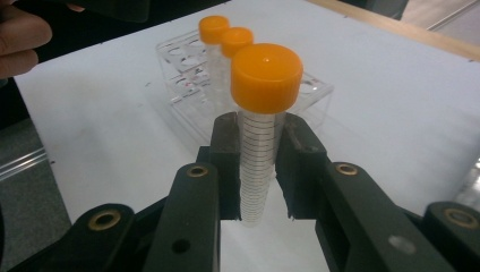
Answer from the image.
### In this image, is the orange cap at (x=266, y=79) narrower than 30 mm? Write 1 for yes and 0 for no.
1

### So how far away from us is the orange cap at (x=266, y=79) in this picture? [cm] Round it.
The orange cap at (x=266, y=79) sits about 6 cm away.

